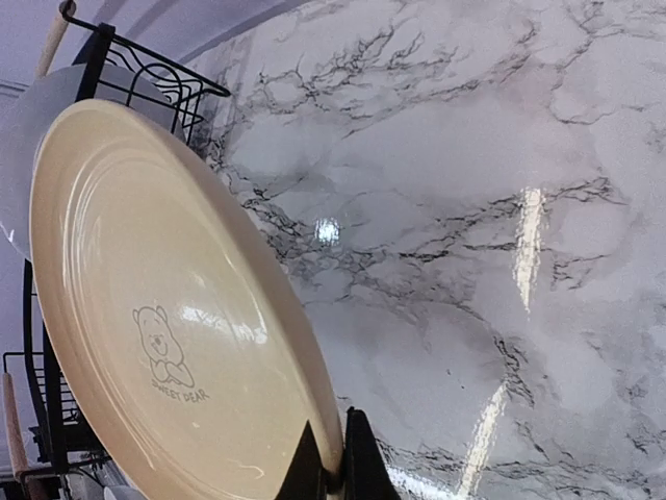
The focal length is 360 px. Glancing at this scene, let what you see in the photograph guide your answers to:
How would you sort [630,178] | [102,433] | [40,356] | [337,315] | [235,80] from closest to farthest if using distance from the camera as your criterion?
[630,178]
[102,433]
[337,315]
[235,80]
[40,356]

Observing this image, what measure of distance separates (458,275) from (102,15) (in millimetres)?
523

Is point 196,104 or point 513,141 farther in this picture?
point 196,104

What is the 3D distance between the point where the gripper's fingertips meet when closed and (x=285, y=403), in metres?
0.016

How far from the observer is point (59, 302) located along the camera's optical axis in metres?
0.163

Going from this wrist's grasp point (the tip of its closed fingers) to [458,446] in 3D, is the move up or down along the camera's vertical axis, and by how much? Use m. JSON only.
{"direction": "down", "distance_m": 0.060}

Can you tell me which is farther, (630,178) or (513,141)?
(513,141)

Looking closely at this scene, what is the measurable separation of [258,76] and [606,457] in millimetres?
396

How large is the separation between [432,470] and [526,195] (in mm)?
164

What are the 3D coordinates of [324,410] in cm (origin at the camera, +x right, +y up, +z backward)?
(0.0, -3.2, -6.6)

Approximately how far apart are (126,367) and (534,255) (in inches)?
8.48

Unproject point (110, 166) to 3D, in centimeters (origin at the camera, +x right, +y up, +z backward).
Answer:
(-7.8, 2.9, -11.3)

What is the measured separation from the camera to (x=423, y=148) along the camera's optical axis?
20.6 cm

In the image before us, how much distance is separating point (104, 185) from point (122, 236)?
0.021m

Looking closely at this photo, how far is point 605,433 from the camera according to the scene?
0.122 metres

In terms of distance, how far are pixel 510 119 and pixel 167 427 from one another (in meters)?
0.243

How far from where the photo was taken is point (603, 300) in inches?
5.30

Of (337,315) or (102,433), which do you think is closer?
(102,433)

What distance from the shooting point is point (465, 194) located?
0.187 metres

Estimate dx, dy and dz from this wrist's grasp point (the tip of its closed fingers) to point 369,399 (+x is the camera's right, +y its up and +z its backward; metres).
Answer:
(0.026, -0.044, -0.117)

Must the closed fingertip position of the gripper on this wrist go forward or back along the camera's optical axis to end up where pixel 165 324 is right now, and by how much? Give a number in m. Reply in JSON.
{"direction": "forward", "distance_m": 0.034}

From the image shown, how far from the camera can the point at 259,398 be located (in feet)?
0.352

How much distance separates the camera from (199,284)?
0.108 m

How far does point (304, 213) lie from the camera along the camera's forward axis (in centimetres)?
26.2

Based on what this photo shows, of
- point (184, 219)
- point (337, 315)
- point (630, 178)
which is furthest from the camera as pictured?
point (337, 315)

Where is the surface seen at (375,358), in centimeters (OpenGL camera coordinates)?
(3.1, -6.8, -21.2)

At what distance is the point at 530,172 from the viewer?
164 millimetres
